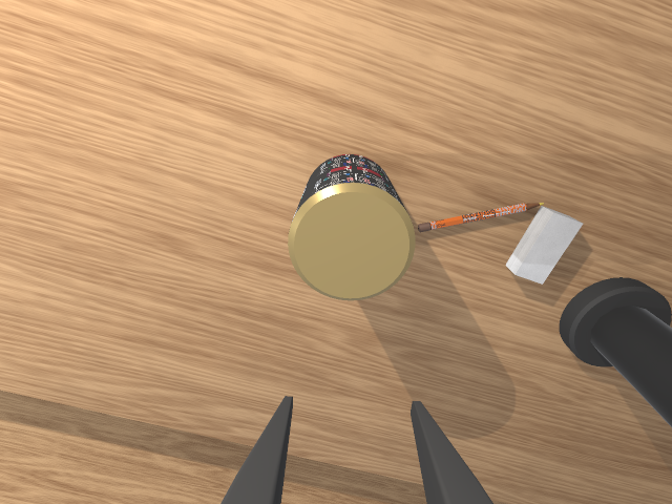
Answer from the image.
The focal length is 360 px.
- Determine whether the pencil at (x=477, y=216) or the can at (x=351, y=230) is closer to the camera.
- the can
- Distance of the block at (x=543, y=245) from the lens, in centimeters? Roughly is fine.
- 30 cm
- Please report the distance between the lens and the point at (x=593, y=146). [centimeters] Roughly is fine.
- 29 cm
